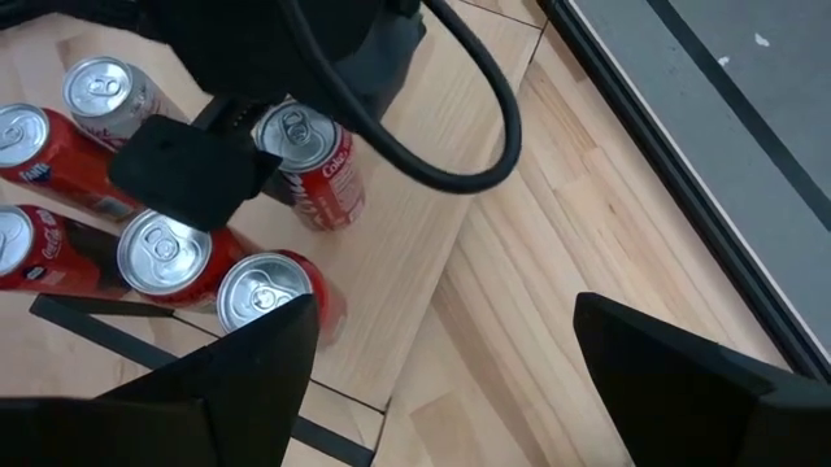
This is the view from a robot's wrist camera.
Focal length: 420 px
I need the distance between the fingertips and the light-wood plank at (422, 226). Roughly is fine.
28 cm
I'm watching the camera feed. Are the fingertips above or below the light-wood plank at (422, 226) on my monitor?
below
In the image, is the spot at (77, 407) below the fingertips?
yes
